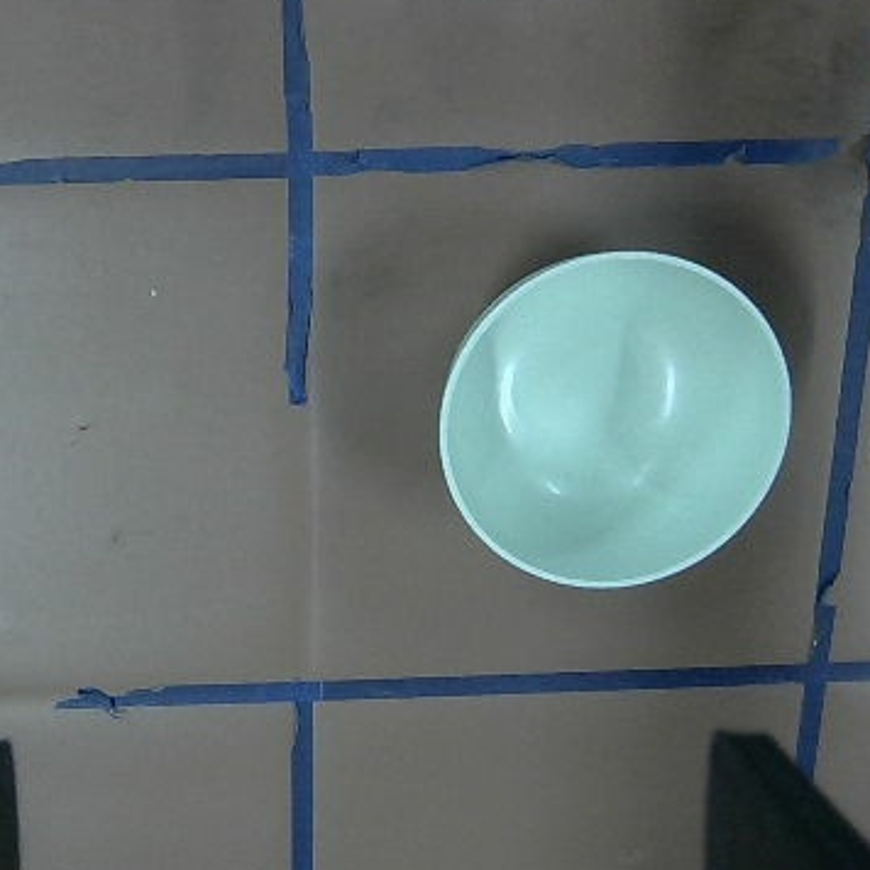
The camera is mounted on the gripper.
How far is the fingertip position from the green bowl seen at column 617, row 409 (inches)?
13.8 inches.
